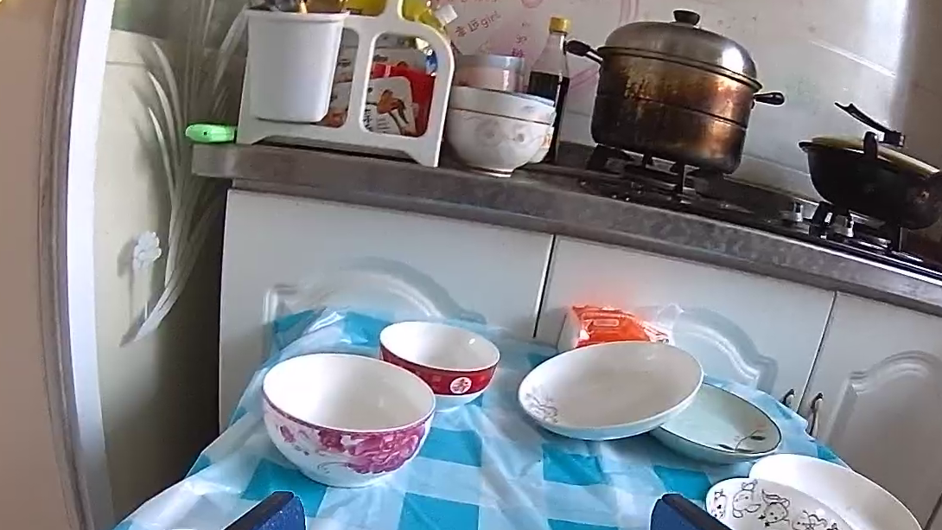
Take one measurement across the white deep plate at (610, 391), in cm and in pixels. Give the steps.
Physical size ≈ 17.9 cm
Edges: (519, 401), (702, 381)
Size in the image = √((702 - 519)² + (401 - 381)²) = 184 px
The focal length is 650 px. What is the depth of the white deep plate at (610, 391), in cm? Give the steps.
Distance from the camera = focal length × physical size / size in the image = 650 × 17.9 / 184 = 63.2 cm
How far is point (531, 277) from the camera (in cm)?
78.0
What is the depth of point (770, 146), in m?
1.264
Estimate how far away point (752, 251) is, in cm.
73.9
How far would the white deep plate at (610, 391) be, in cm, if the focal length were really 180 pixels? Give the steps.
Distance from the camera = focal length × physical size / size in the image = 180 × 17.9 / 184 = 17.5 cm
